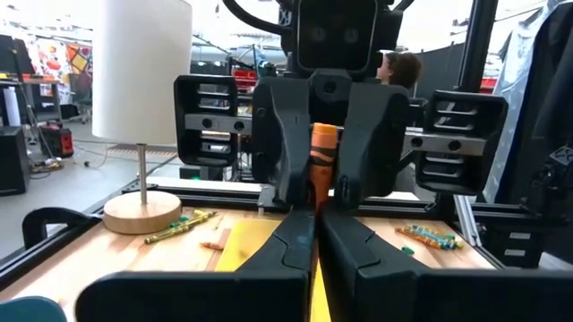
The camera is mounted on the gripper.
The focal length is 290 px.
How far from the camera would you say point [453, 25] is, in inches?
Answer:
roughly 133 inches
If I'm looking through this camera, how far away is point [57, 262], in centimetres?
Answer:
roughly 44 centimetres
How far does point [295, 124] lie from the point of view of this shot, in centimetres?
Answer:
roughly 13 centimetres
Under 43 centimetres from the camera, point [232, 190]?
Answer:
no
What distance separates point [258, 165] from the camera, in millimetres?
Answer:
roughly 159 millimetres
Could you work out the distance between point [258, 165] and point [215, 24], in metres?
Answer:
roughly 5.32 metres
